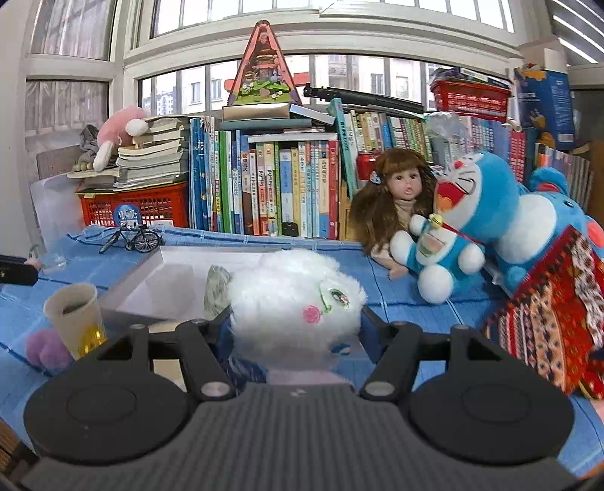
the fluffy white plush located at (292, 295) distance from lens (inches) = 4.9
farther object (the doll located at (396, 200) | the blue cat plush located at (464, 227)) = doll
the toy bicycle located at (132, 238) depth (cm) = 61.4
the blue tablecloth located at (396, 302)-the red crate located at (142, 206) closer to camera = blue tablecloth
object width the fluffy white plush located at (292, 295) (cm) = 5.9
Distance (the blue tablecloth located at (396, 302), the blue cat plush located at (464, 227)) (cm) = 15.0
